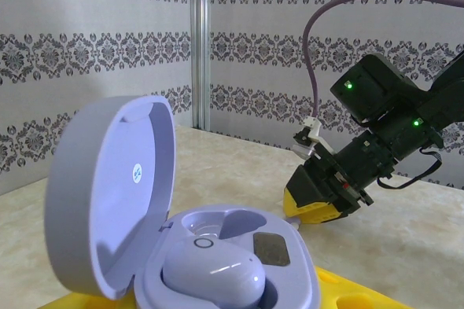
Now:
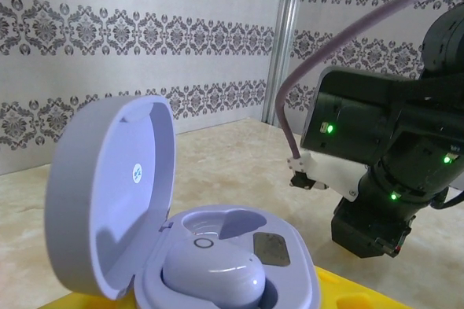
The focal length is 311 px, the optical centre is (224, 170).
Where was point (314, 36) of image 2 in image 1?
[229, 37]
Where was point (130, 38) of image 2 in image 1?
[27, 64]
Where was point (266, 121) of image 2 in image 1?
[198, 126]
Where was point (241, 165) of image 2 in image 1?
hidden
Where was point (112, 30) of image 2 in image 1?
[2, 58]
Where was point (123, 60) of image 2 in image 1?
[23, 89]
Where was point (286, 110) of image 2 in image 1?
[215, 112]
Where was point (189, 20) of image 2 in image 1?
[92, 36]
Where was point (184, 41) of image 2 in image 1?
[91, 58]
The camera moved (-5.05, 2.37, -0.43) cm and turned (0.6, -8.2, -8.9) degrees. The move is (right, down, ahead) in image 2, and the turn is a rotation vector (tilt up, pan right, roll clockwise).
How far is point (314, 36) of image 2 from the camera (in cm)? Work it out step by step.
In image 1: (229, 37)
Lens distortion: small
Corrected for the turn = (229, 37) rotated by (-0.6, 8.2, 8.9) degrees = (294, 44)
Parallax in x = 294 - 314 = -20 px
Pixels from centre = 294 - 224 = 70 px
Depth = (focal length * move right - pixels from centre * move ahead) / parallax = (311 * (-5.05) - 70 * (-0.43)) / (-20) = (-1570.55 - (-30.1)) / (-20) = -1540.45 / (-20) = 77.0 cm
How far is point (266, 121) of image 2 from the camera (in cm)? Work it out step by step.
In image 1: (198, 126)
Lens distortion: small
Corrected for the turn = (198, 126) rotated by (-0.6, 8.2, 8.9) degrees = (249, 129)
Parallax in x = 249 - 266 = -17 px
Pixels from centre = 249 - 224 = 25 px
Depth = (focal length * move right - pixels from centre * move ahead) / parallax = (311 * (-5.05) - 25 * (-0.43)) / (-17) = (-1570.55 - (-10.75)) / (-17) = -1559.8 / (-17) = 91.8 cm
